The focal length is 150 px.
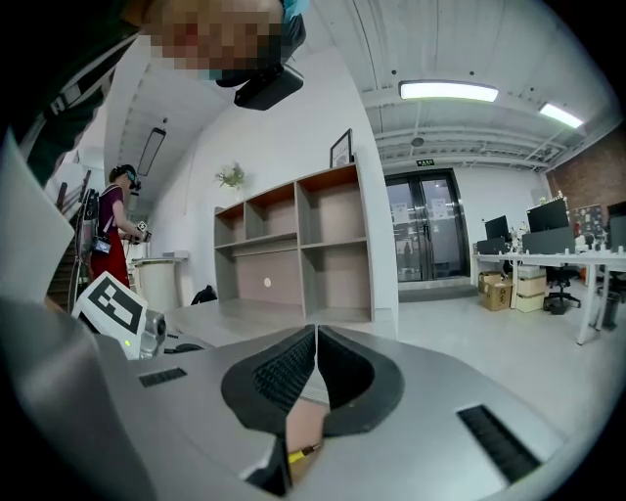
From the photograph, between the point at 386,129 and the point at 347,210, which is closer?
the point at 347,210

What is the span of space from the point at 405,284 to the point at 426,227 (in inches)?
52.70

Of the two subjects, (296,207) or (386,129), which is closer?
(296,207)

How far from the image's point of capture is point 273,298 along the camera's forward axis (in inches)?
31.85

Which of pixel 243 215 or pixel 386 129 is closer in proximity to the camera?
pixel 243 215

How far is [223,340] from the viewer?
1.232 feet

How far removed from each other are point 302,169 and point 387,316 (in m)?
0.804

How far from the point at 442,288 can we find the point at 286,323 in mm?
3448

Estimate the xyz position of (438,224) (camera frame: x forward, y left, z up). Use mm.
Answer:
(2698, -2683, 580)

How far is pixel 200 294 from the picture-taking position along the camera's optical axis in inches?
39.44

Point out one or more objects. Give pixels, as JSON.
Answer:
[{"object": "drawer", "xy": [305, 426]}]

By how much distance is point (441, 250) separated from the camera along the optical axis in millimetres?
2680

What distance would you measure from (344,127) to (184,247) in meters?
1.955

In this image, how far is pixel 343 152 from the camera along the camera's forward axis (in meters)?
0.571

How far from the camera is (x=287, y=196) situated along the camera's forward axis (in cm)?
73.3

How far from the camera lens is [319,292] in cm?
69.2

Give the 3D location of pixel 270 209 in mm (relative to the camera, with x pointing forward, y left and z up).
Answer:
(827, 273, 240)

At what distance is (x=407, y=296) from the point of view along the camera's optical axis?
2721 mm
